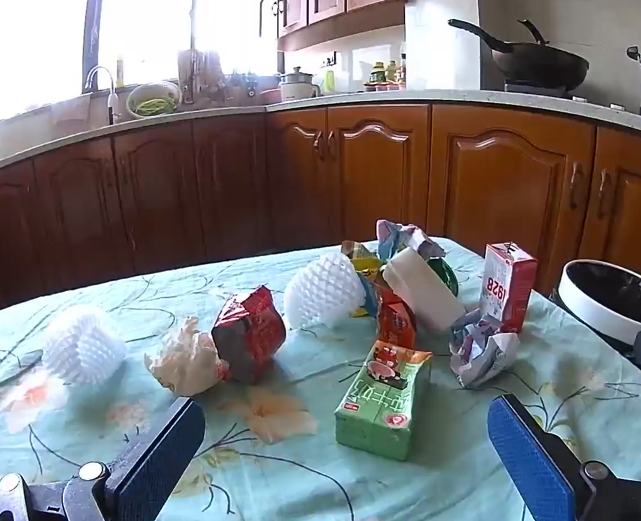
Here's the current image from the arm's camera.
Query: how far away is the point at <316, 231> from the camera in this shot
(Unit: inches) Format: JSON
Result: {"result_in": 56.5}
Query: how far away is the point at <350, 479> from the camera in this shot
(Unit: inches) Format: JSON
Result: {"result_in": 6.9}
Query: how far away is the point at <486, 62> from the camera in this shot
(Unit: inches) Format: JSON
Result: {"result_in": 37.7}
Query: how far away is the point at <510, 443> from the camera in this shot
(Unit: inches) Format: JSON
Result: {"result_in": 3.2}
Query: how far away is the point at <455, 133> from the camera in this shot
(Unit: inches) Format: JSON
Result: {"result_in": 32.4}
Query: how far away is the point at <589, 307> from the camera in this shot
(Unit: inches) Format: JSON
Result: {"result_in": 11.8}
